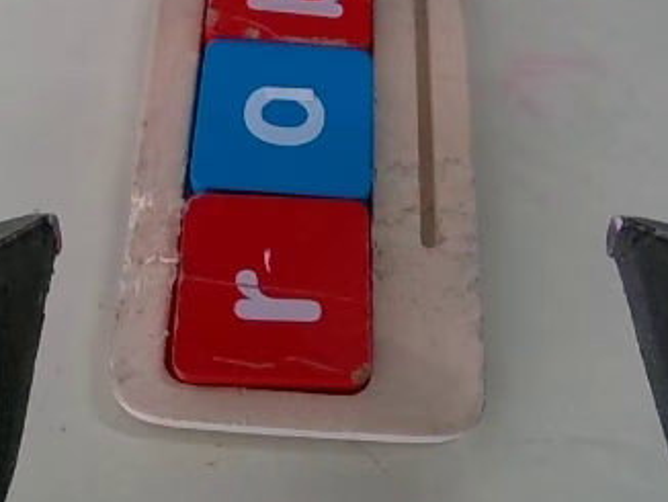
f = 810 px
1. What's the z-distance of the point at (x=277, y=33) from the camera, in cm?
14.7 cm
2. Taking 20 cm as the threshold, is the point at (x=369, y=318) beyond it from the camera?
nope
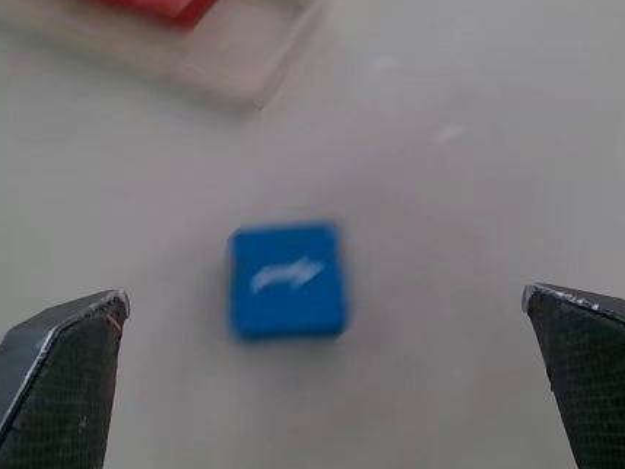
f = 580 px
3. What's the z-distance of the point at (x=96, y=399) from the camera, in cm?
8.0 cm
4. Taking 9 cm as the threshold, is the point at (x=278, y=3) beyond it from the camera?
yep
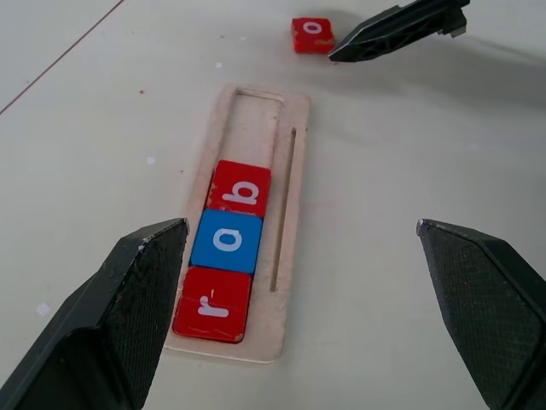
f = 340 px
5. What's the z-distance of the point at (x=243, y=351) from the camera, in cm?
14.7 cm
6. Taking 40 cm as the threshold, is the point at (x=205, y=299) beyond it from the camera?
nope
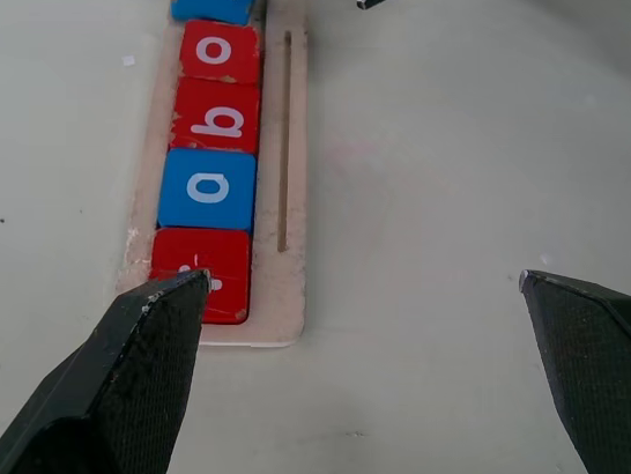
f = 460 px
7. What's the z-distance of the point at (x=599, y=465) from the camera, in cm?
7.2 cm
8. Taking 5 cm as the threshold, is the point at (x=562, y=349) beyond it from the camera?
yep
